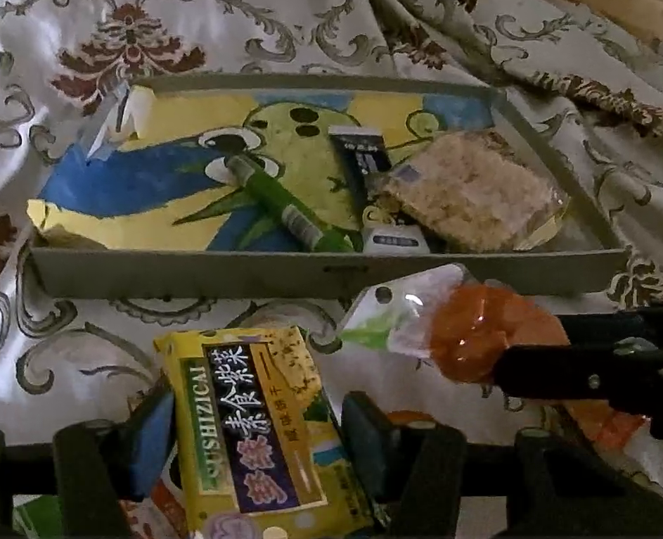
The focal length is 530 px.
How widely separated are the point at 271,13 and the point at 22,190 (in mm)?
371

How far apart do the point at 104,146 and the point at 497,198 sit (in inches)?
11.05

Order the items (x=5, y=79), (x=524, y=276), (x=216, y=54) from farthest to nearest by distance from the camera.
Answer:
1. (x=216, y=54)
2. (x=5, y=79)
3. (x=524, y=276)

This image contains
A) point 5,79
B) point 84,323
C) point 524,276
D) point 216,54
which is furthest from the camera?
point 216,54

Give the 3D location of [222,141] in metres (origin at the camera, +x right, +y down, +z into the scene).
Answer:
(-0.086, -0.104, 0.405)

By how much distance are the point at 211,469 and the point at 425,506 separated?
0.069 metres

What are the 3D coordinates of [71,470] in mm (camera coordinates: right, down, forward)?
(-43, 35, 76)

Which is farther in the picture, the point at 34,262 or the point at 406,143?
the point at 406,143

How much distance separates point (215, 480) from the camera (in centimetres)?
12.0

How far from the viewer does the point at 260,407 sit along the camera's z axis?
0.147 m

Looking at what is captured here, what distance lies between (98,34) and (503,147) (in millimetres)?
405

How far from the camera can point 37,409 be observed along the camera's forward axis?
194 millimetres

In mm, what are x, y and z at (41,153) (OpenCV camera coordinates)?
(-229, -94, 363)

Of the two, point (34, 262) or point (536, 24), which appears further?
point (536, 24)

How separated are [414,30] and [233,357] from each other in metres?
0.545

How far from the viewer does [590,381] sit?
0.147 metres

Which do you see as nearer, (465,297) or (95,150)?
(465,297)

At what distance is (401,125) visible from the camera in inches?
17.56

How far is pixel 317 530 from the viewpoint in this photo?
114mm

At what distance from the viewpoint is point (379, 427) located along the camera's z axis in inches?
4.80

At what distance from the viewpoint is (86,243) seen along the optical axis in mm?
251

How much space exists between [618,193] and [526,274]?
0.157m

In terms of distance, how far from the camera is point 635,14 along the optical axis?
500 millimetres
